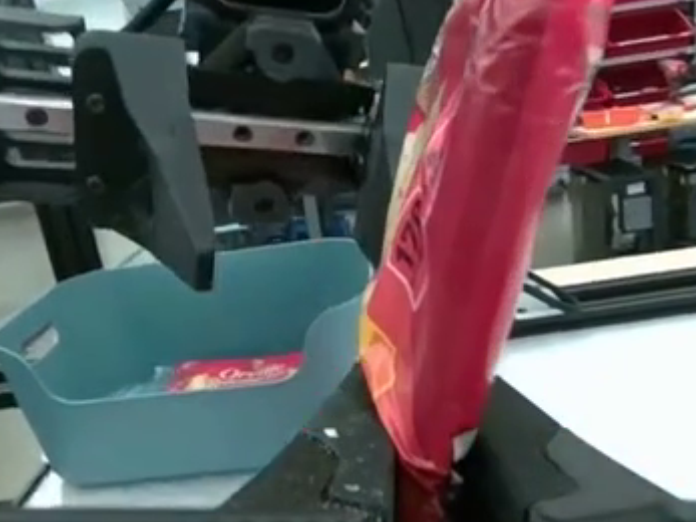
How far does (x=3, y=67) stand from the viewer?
17.4 cm

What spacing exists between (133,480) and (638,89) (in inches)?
136.31

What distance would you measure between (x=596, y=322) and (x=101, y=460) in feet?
1.393

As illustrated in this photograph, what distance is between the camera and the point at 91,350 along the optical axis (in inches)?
21.87

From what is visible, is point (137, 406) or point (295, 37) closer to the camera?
point (295, 37)

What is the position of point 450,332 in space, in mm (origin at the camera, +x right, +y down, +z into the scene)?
(11, 8, 72)

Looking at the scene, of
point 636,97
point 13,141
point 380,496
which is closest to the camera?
point 380,496

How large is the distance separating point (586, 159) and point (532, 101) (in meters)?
3.213

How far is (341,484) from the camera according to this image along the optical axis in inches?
2.44

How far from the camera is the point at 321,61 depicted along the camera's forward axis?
0.647ft

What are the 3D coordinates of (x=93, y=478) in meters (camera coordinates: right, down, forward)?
(-0.177, 0.151, 0.446)

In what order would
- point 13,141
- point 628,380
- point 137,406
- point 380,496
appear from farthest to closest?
point 628,380
point 137,406
point 13,141
point 380,496

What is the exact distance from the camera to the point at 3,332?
1.494 ft

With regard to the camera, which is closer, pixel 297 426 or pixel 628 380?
pixel 297 426

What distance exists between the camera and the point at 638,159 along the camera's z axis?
2.871 m

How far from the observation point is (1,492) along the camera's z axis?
6.291 ft

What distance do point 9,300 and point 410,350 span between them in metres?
3.935

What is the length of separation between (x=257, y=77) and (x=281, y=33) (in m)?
0.015

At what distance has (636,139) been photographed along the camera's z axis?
286.7 centimetres

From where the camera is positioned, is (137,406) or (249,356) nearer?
(137,406)

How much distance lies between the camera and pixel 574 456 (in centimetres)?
6.8

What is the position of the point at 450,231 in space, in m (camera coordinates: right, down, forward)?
(0.011, -0.003, 0.070)

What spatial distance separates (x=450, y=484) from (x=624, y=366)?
48.2cm
